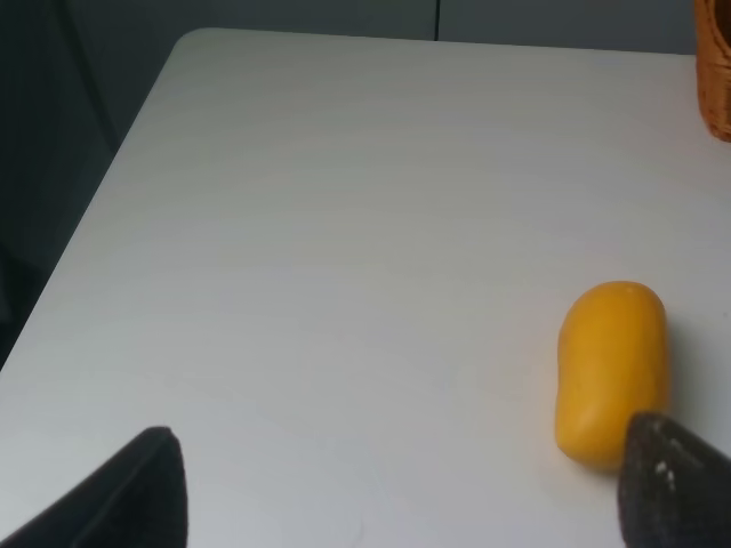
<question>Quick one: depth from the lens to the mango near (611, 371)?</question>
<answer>345 mm.</answer>
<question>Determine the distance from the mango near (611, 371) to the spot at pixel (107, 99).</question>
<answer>726 mm.</answer>
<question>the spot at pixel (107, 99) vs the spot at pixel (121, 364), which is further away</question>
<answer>The spot at pixel (107, 99).</answer>
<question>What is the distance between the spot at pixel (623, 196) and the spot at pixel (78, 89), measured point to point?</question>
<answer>656 mm.</answer>
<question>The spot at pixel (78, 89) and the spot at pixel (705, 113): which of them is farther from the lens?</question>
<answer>The spot at pixel (78, 89).</answer>
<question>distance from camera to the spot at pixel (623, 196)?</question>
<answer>502 mm.</answer>
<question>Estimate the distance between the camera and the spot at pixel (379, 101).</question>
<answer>581 mm.</answer>
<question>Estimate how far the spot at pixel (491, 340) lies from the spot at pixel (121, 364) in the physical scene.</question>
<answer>217 mm.</answer>
